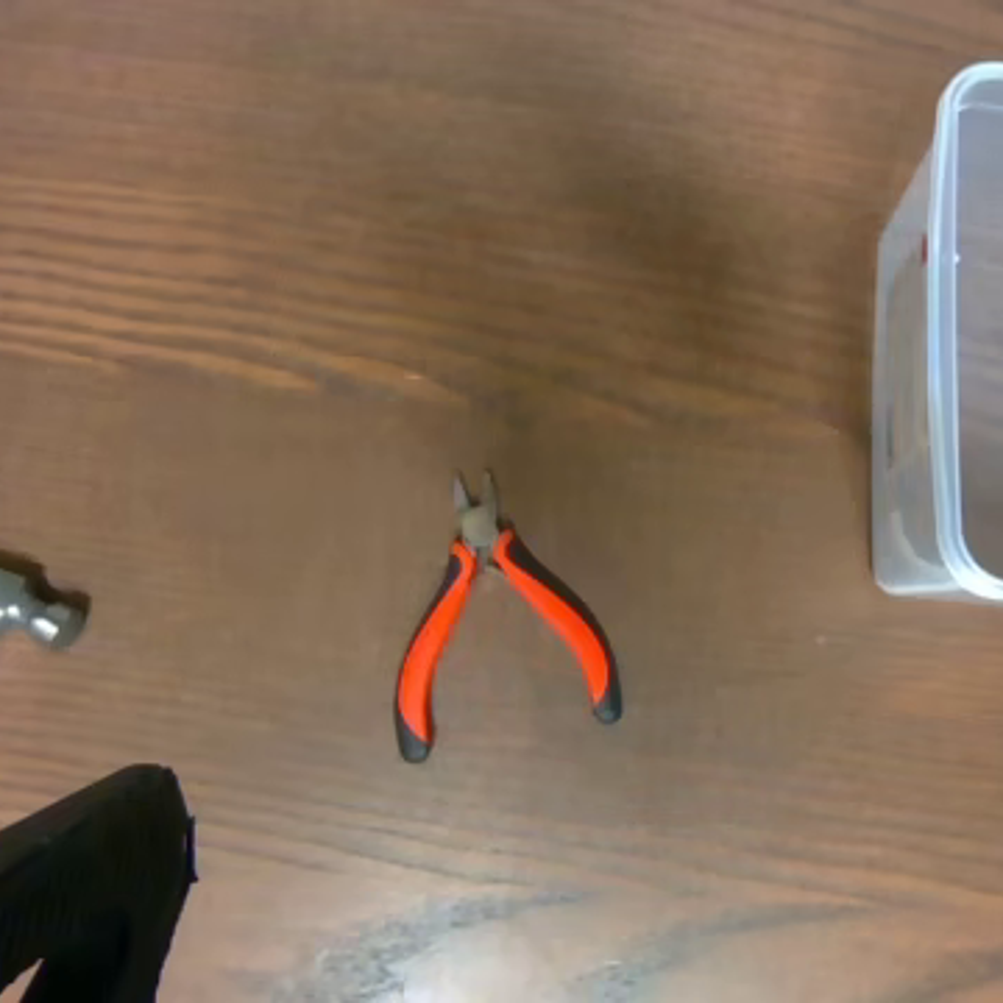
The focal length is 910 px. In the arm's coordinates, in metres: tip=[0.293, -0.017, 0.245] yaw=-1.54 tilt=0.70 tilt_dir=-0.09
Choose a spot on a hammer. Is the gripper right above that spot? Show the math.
Hammer: pixel (4, 603)
Where the gripper would land: (560, 750)
Gap right in the image ~ -0.201 m
Gap up in the image ~ 0.049 m
Image right, in the arm's axes = (cos(yaw), sin(yaw)) = (cos(-1.54), sin(-1.54)) = (0.031, -1.000)
Image up, in the arm's axes = (-sin(yaw), cos(yaw)) = (1.000, 0.031)
Move = gap right * image right + gap up * image up = -0.201 * (0.031, -1.000) + 0.049 * (1.000, 0.031) = (0.043, 0.203) m
New position = tip + move = (0.293, -0.017) + (0.043, 0.203) = (0.336, 0.186) m
Distance to move = sqrt(0.043**2 + 0.203**2) = 0.208 m
Lined up (within 0.02 m)? 0.208 >= 0.02, so no
